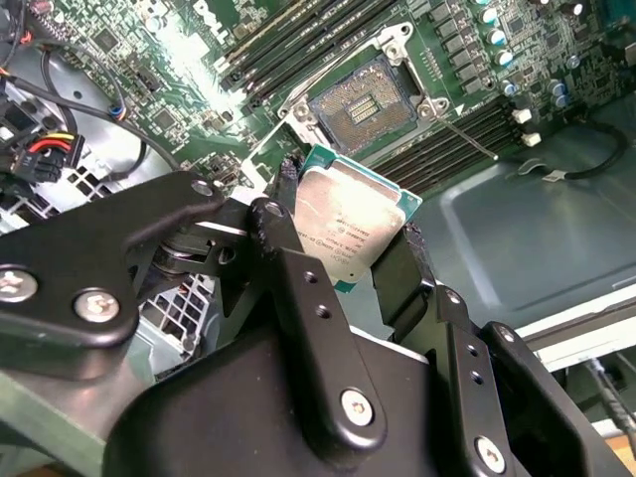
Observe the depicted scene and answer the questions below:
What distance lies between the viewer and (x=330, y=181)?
0.137 metres

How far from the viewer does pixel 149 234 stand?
83mm

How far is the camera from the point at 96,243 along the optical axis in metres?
0.072

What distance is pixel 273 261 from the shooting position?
91mm

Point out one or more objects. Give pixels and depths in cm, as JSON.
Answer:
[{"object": "small flat square cpu", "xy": [350, 221], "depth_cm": 14.6}, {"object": "green circuit board", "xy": [189, 79], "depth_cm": 26.4}]

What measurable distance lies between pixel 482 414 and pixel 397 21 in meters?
0.236

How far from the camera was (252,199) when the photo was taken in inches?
4.88

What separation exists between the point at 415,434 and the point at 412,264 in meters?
0.069

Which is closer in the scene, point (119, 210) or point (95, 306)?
point (95, 306)

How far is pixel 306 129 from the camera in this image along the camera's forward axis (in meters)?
0.275

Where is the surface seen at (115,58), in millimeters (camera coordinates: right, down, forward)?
(-133, -118, 257)

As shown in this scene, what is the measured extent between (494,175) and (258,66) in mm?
188

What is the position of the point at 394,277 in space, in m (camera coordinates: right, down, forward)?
(0.028, 0.015, 0.142)

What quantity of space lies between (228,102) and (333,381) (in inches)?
9.75

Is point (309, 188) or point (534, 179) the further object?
point (534, 179)

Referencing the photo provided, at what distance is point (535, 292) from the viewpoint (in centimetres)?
20.6

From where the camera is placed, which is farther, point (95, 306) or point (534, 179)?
point (534, 179)

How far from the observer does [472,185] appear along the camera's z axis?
301mm
